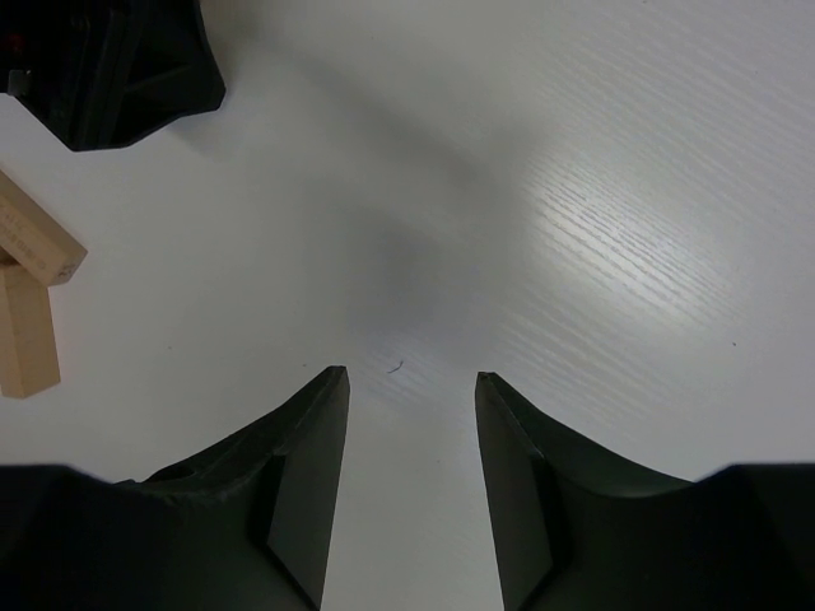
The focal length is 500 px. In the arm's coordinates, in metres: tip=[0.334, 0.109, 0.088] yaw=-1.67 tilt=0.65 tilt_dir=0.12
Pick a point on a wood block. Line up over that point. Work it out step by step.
Wood block: at (32, 236)
Going straight down, the gripper lands at: (444, 309)
Gap right in the image ≈ -0.217 m
Gap up in the image ≈ 0.037 m
Image right, in the arm's axes = (cos(yaw), sin(yaw)) = (cos(-1.67), sin(-1.67)) = (-0.099, -0.995)
Image up, in the arm's axes = (-sin(yaw), cos(yaw)) = (0.995, -0.099)
Move = gap right × image right + gap up × image up = -0.217 × (-0.099, -0.995) + 0.037 × (0.995, -0.099) = (0.058, 0.212) m
Goal = tip + move = (0.334, 0.109) + (0.058, 0.212) = (0.392, 0.321) m
Distance to move = √(0.058² + 0.212²) = 0.220 m
Lined up to begin with (within 0.02 m)? 0.220 ≥ 0.02, so no
